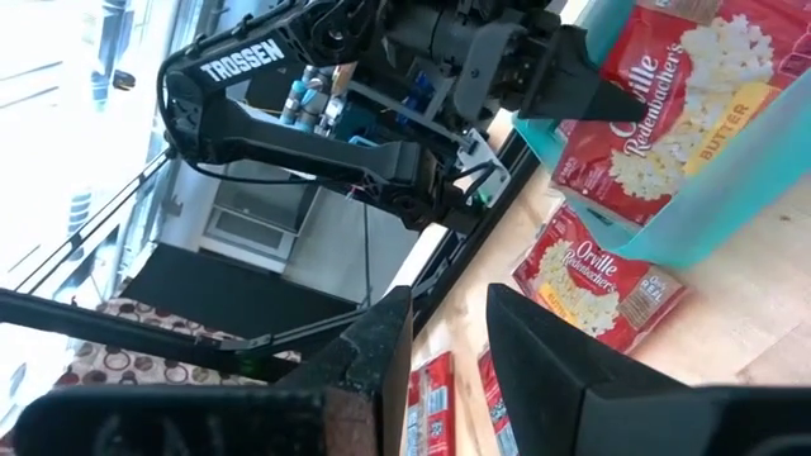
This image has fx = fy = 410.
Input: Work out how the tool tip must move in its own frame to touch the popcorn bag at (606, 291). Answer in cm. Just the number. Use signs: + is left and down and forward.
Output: (-14.9, +10.5, +19.2)
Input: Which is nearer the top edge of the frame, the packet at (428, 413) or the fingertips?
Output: the fingertips
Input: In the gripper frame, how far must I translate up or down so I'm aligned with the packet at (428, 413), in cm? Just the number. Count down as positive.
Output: +32.5
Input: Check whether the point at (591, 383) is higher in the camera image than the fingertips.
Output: no
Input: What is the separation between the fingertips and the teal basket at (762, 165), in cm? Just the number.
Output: 23.5
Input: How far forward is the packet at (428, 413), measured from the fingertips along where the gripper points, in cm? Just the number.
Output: 28.9
